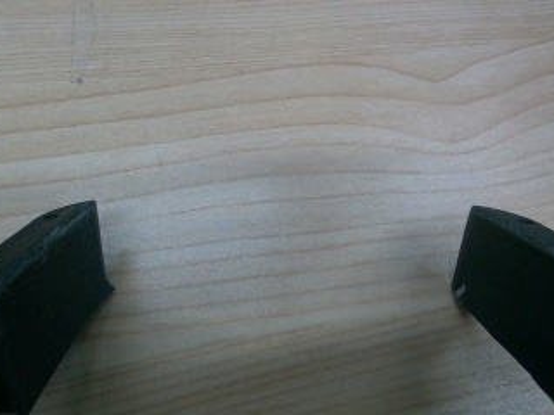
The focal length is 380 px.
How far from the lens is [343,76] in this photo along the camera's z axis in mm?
128

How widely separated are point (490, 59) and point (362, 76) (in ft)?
0.152

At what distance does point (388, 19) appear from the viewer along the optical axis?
141 mm

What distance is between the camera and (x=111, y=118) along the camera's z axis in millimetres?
113

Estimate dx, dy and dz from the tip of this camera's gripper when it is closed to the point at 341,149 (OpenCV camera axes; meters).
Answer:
(0.019, -0.024, 0.003)

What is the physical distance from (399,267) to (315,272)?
0.073ft

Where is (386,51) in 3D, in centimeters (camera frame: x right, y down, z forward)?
(3.8, -5.5, 13.4)

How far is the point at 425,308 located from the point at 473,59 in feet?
0.297

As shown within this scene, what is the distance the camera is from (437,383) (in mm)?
92

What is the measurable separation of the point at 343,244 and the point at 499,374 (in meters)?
0.047

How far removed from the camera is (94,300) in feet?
0.252

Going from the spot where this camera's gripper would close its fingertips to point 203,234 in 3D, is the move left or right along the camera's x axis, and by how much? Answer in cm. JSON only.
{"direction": "left", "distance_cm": 2.0}

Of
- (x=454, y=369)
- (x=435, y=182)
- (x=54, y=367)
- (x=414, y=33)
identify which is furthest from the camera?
(x=414, y=33)

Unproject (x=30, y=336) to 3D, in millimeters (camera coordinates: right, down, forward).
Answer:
(-41, 22, 59)

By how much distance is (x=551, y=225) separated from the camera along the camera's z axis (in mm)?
111

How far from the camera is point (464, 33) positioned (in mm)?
141

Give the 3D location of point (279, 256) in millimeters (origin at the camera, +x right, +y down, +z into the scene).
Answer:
(0, 13, 101)

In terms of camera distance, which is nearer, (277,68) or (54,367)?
(54,367)

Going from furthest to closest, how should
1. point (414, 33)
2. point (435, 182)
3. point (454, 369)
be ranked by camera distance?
point (414, 33) → point (435, 182) → point (454, 369)

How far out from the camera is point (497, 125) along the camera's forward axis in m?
0.124

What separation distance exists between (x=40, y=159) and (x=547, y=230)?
4.99 inches

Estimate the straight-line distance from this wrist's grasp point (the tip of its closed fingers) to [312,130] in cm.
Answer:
3.2

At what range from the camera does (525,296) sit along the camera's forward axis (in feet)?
0.247

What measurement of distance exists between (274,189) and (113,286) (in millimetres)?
51

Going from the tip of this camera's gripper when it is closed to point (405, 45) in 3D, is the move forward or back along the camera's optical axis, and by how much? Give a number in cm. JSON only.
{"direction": "forward", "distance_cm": 2.3}
